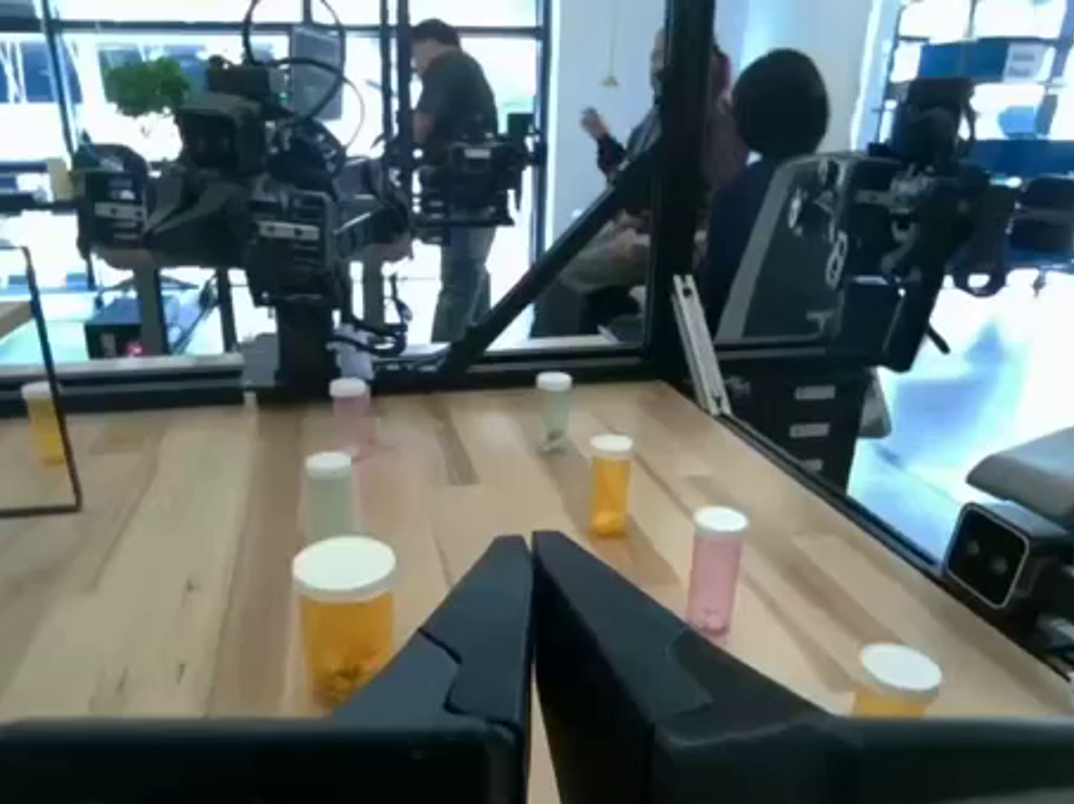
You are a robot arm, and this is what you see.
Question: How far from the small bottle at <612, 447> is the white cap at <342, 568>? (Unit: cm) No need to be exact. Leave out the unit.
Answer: 22

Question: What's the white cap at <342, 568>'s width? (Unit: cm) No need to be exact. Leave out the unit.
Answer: 4

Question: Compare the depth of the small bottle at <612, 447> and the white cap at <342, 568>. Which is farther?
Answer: small bottle

